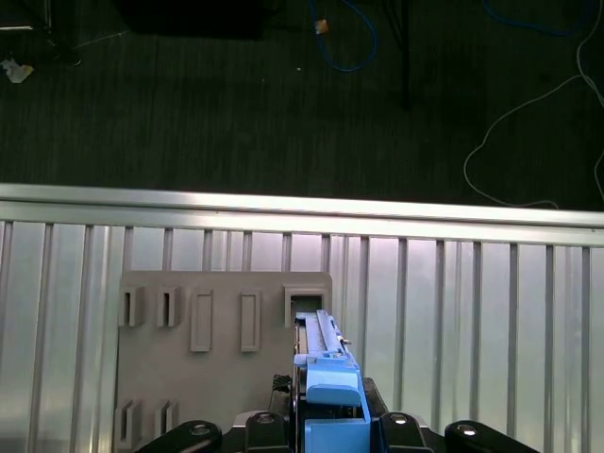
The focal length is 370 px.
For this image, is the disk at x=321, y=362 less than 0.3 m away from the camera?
yep
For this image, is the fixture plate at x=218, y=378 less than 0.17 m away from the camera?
nope
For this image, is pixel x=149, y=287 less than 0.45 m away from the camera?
yep
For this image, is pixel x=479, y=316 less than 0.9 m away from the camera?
yep
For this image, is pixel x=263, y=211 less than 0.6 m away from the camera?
yep
